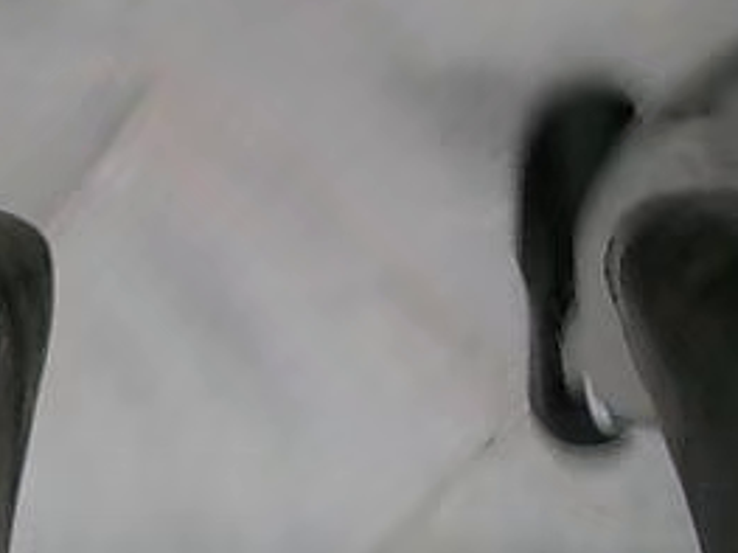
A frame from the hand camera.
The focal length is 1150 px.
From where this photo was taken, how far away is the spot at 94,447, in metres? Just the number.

0.653

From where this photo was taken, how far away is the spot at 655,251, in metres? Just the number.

0.101

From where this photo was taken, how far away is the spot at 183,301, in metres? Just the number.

0.632

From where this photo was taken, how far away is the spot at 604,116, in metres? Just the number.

0.593

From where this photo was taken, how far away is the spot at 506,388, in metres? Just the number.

0.627

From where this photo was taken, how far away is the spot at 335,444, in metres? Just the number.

0.641

